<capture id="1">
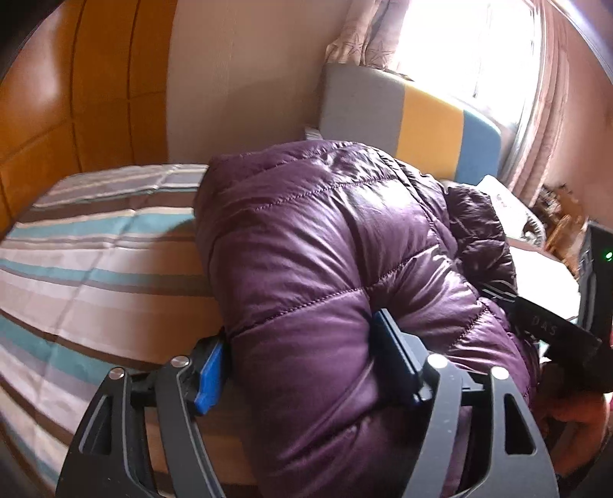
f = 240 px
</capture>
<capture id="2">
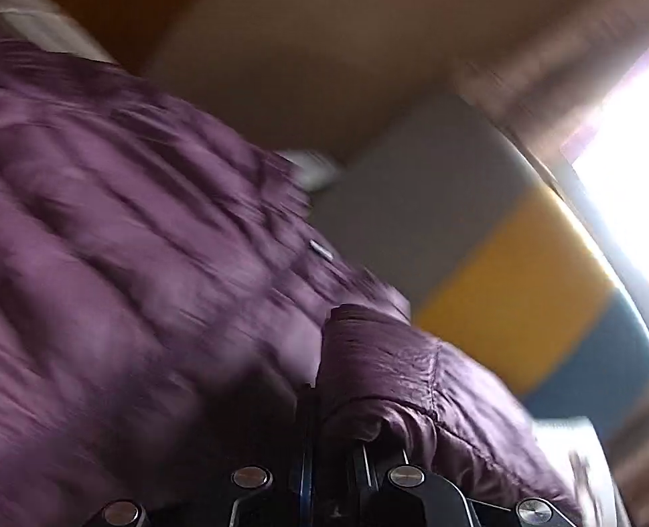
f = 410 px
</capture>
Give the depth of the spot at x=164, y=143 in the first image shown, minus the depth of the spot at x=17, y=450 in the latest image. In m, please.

1.149

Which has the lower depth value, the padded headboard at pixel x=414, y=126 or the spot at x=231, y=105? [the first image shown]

padded headboard at pixel x=414, y=126

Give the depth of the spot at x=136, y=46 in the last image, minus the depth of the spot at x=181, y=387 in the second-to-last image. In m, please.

1.273

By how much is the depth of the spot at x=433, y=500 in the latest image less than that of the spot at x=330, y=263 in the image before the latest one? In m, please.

0.047

